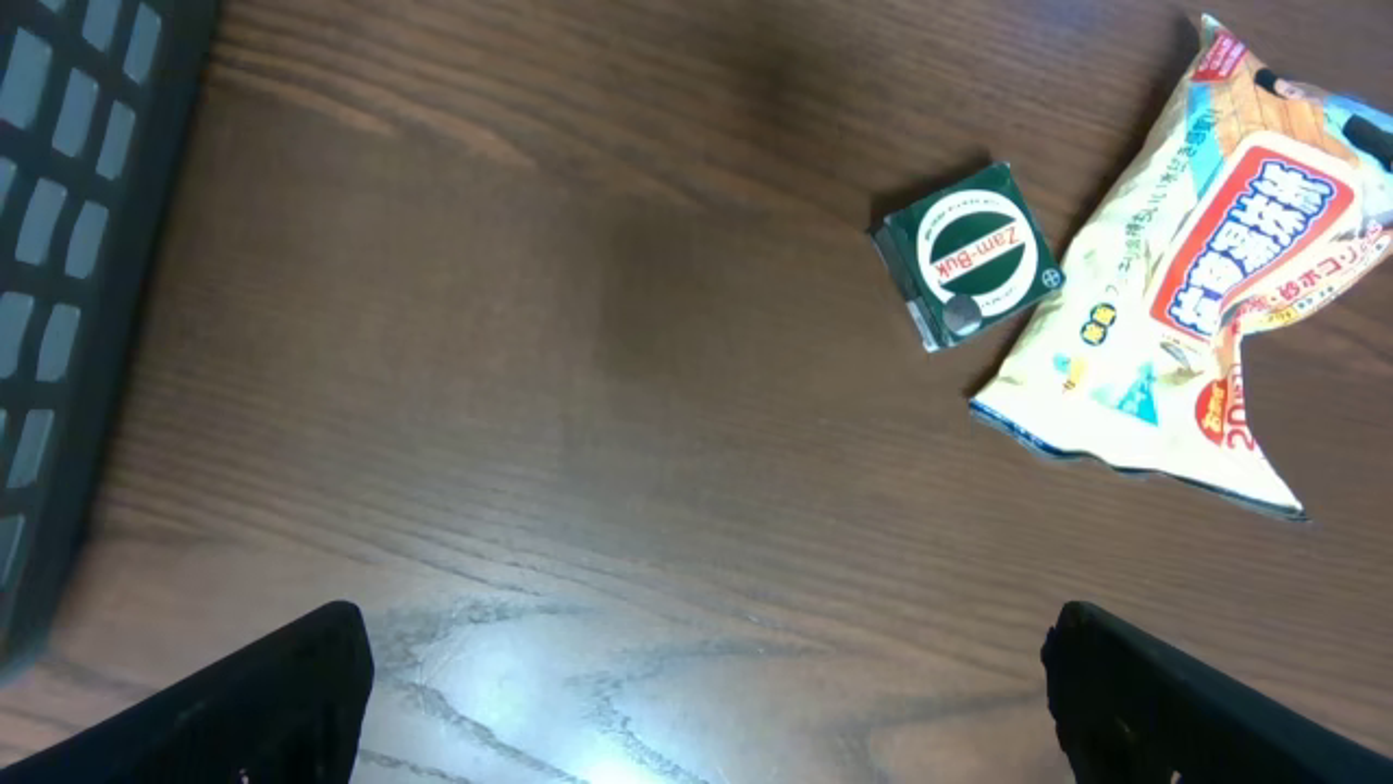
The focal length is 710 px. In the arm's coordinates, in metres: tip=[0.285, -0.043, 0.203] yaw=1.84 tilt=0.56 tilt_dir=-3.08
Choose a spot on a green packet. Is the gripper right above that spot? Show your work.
Green packet: at (960, 242)
Spot straight below the gripper: (634, 516)
Offset right in the picture ≈ 0.137 m
Offset up in the picture ≈ 0.120 m
Picture right, in the arm's axes = (cos(yaw), sin(yaw)) = (cos(1.84), sin(1.84)) = (-0.266, 0.964)
Picture up, in the arm's axes = (-sin(yaw), cos(yaw)) = (-0.964, -0.266)
Move = offset right * picture right + offset up * picture up = 0.137 * (-0.266, 0.964) + 0.120 * (-0.964, -0.266) = (-0.152, 0.100) m
Target = tip + move = (0.285, -0.043) + (-0.152, 0.100) = (0.133, 0.057) m
Length of the move = sqrt((-0.152)^2 + 0.100^2) = 0.182 m
Lined up (within 0.02 m)? 0.182 >= 0.02, so no
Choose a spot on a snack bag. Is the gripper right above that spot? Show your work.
Snack bag: at (1235, 231)
Spot straight below the gripper: (634, 516)
Offset right in the picture ≈ 0.238 m
Offset up in the picture ≈ 0.120 m
Picture right, in the arm's axes = (cos(yaw), sin(yaw)) = (cos(1.84), sin(1.84)) = (-0.266, 0.964)
Picture up, in the arm's axes = (-sin(yaw), cos(yaw)) = (-0.964, -0.266)
Move = offset right * picture right + offset up * picture up = 0.238 * (-0.266, 0.964) + 0.120 * (-0.964, -0.266) = (-0.179, 0.198) m
Target = tip + move = (0.285, -0.043) + (-0.179, 0.198) = (0.106, 0.155) m
Length of the move = sqrt((-0.179)^2 + 0.198^2) = 0.267 m
Lined up (within 0.02 m)? 0.267 >= 0.02, so no
